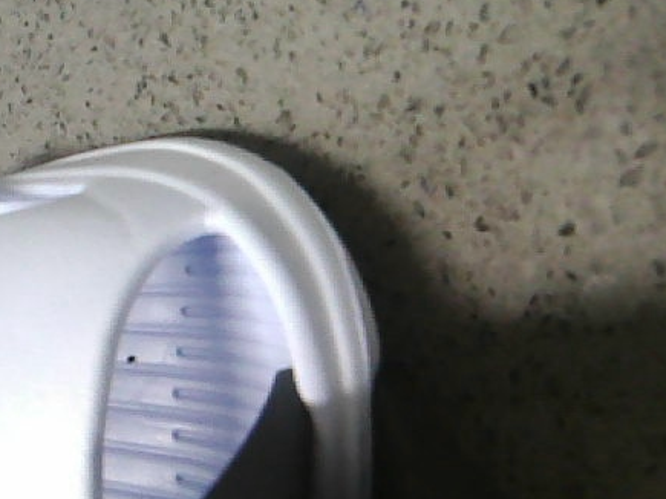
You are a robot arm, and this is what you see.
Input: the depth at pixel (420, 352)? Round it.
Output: That's 13 centimetres.
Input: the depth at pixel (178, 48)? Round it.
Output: That's 17 centimetres.
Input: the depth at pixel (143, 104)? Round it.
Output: That's 17 centimetres.
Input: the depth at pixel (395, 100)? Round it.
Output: That's 13 centimetres.
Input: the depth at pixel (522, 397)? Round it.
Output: That's 12 centimetres.
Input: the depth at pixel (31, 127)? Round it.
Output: That's 20 centimetres.
